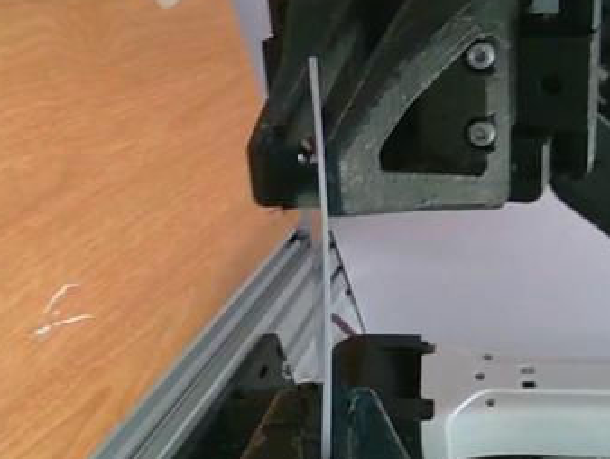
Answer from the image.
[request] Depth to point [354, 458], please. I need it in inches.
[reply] 2.9 inches
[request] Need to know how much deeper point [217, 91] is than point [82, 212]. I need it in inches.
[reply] 7.5 inches
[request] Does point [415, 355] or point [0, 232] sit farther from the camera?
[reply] point [415, 355]
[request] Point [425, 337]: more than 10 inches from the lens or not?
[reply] yes
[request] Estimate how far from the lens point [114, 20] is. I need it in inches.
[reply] 19.3 inches
